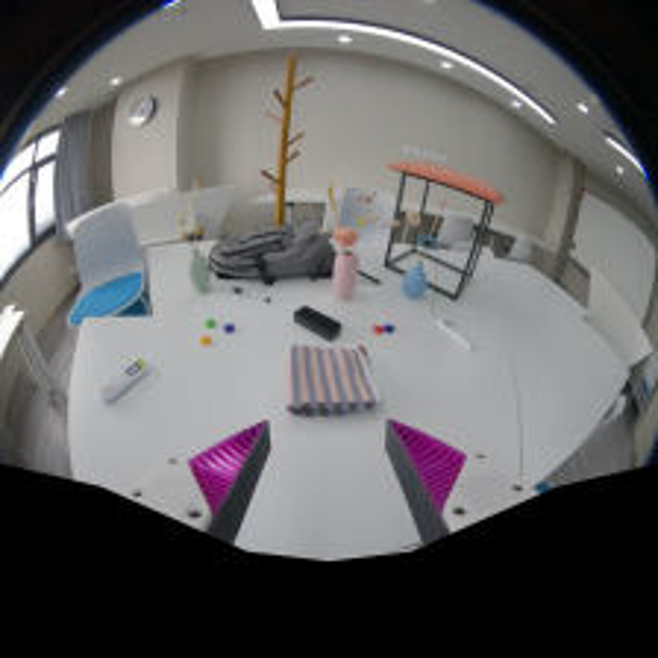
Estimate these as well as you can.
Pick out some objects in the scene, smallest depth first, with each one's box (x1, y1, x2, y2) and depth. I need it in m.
- white remote control: [100, 358, 150, 402]; 0.475 m
- striped folded cloth: [288, 344, 382, 417]; 0.531 m
- black case: [294, 306, 341, 341]; 0.681 m
- green vase: [188, 247, 209, 294]; 0.732 m
- pink vase: [332, 253, 358, 300]; 0.765 m
- blue vase: [402, 261, 426, 300]; 0.845 m
- gray backpack: [209, 220, 335, 285]; 0.850 m
- white chair: [438, 214, 476, 247]; 2.310 m
- white chair: [505, 235, 535, 264]; 2.582 m

